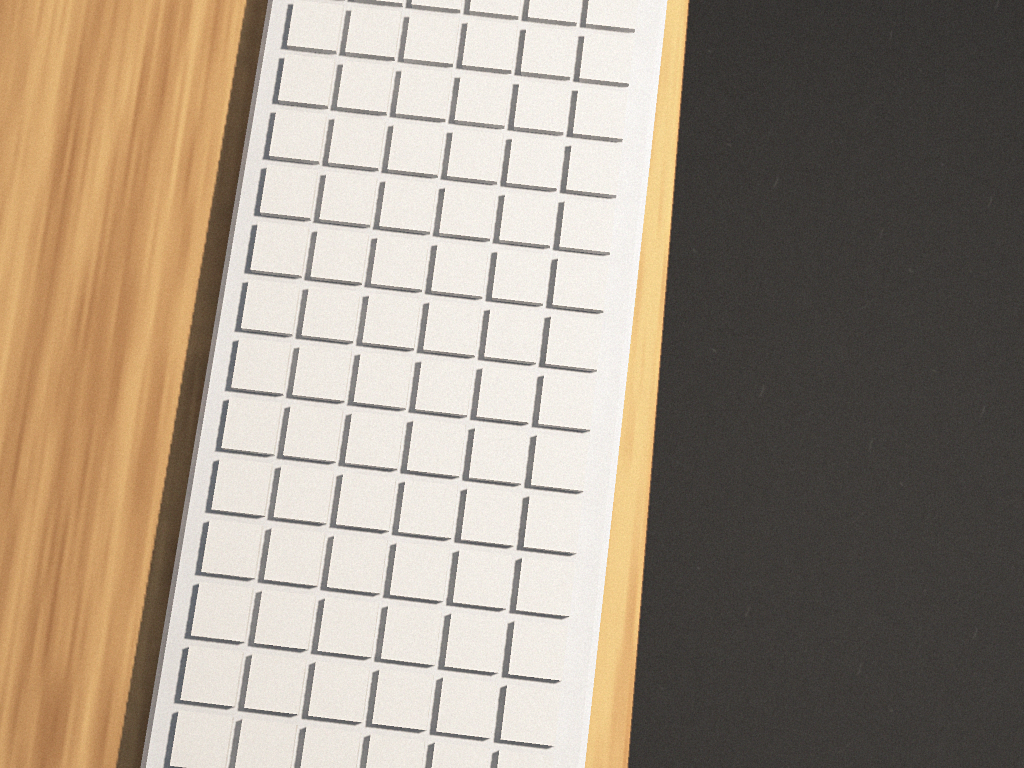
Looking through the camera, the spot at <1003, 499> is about 1.343m away.
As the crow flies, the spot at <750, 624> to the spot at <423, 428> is 0.869m.
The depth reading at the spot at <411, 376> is 0.506m.
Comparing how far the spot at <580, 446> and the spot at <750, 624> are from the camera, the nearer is the spot at <580, 446>.
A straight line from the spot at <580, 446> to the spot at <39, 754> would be 0.188m long.
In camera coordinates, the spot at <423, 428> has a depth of 0.499m.
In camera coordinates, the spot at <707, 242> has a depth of 1.393m.
